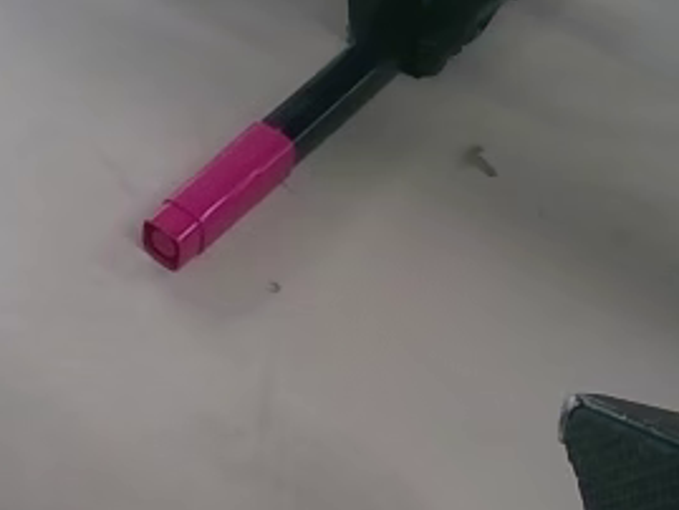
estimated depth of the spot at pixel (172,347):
151 millimetres
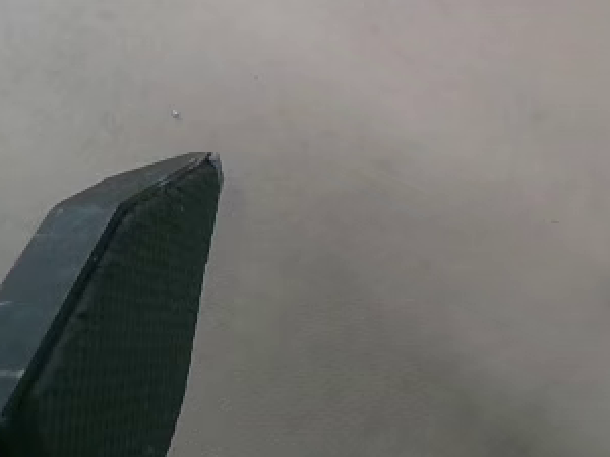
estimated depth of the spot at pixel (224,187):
116 millimetres
